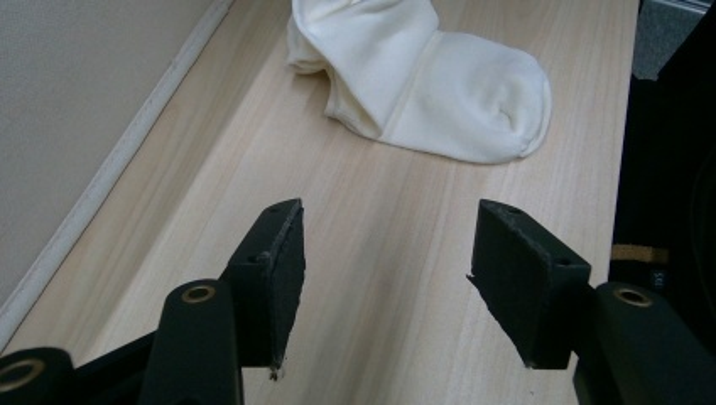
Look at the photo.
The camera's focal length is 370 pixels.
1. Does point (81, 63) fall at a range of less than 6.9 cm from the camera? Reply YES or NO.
NO
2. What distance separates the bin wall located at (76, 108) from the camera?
15.5 cm
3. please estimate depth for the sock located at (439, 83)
20.8 cm
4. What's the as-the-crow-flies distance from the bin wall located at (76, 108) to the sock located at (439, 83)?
17.7 cm
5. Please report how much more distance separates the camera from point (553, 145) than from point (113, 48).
3.4 cm
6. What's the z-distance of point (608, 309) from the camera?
6.3 cm
